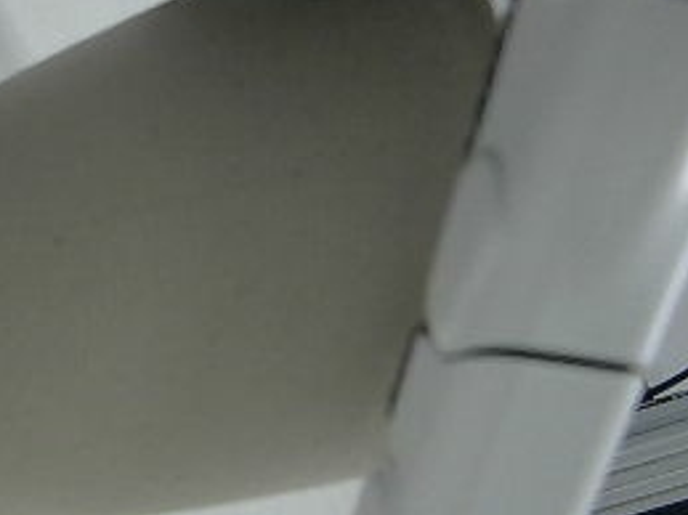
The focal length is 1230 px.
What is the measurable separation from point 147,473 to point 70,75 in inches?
1.95

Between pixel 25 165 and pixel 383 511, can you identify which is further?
pixel 25 165

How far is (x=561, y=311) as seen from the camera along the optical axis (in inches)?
3.41

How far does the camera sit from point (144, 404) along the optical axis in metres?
0.14

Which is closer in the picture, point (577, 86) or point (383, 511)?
point (577, 86)

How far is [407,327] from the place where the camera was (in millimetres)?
134

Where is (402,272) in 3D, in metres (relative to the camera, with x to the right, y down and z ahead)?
(0.006, 0.001, 0.133)

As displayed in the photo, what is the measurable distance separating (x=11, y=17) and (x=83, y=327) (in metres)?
0.19

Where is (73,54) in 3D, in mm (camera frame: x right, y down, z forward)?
(-35, -26, 154)

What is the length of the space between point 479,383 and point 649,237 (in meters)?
0.02

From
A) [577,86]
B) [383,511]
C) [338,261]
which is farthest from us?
[338,261]

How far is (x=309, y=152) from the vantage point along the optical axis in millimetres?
133

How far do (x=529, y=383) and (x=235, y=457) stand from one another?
64 millimetres

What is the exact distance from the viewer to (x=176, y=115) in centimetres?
13.8

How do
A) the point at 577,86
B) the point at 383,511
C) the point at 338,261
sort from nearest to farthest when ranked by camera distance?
the point at 577,86
the point at 383,511
the point at 338,261

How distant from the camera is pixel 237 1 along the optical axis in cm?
14.4

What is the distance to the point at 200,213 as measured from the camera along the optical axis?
0.444ft

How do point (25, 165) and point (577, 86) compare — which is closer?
point (577, 86)

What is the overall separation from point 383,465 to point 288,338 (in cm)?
3.5

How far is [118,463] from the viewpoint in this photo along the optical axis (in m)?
0.15

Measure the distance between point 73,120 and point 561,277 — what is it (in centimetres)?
7.7

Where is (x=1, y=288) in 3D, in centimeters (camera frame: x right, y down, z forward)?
(-4.1, 0.4, 14.5)

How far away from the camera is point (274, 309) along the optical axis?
0.14 meters
